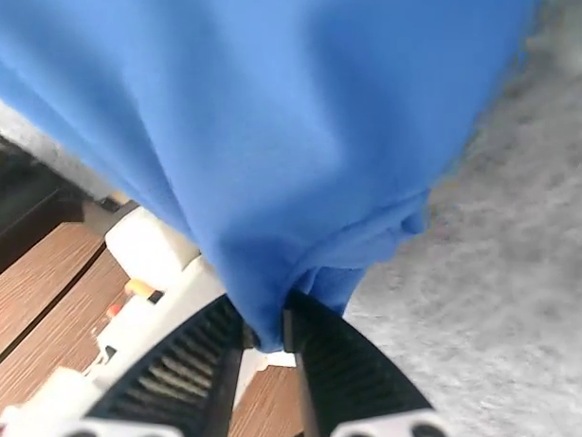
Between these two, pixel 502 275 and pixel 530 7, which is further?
pixel 502 275

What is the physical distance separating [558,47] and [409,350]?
12.5 centimetres

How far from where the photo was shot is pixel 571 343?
0.397ft

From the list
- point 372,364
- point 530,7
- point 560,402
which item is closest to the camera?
point 530,7

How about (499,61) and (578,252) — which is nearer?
(499,61)

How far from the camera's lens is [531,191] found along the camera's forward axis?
95 millimetres

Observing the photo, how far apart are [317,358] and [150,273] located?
0.389ft

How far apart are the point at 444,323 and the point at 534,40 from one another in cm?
9.8

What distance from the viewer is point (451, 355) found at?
15.6cm

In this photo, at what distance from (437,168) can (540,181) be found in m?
0.022

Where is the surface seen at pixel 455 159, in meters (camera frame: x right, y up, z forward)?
(0.038, 0.013, 0.097)

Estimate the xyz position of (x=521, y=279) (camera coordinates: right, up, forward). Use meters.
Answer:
(0.062, -0.016, 0.114)

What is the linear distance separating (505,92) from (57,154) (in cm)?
19.6

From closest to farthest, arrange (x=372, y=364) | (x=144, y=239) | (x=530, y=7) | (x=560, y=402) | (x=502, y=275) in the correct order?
(x=530, y=7), (x=372, y=364), (x=502, y=275), (x=560, y=402), (x=144, y=239)

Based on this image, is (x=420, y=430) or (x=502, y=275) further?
(x=502, y=275)

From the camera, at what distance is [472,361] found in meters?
0.152

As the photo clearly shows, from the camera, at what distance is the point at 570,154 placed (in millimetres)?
85

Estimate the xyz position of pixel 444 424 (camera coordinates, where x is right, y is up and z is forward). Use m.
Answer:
(0.027, -0.036, 0.074)

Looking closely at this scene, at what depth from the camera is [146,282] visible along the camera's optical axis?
0.203m

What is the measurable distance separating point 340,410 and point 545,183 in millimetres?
65

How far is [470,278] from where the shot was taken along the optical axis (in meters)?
0.124

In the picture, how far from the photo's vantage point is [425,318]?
14.9cm

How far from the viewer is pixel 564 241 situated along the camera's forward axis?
0.327 ft
